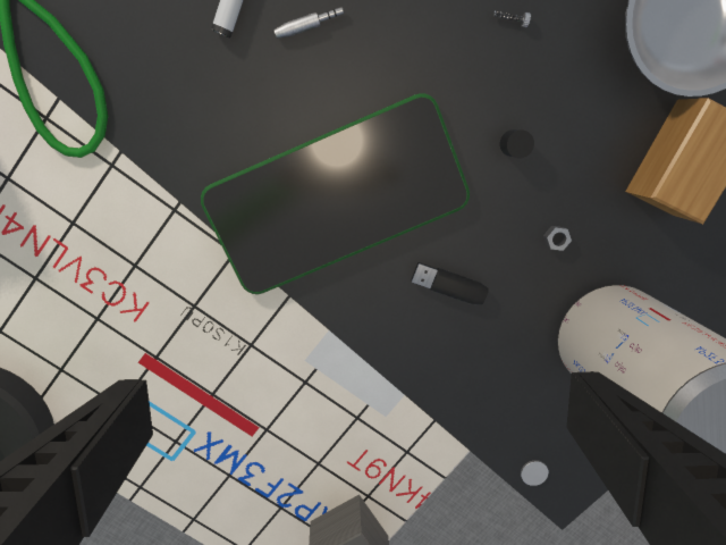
Which is farther from the spot the photo was taken from, the spot at [219, 539] or the bolt seen at [514, 17]?
I'd go with the spot at [219, 539].

What's the depth of the can seen at [650, 355] in this frame?
That's 26.9 cm.

If I drew a straight line from the can seen at [650, 355] to the block seen at [685, 161], how long would it be?
Roughly 11.0 cm in a straight line.

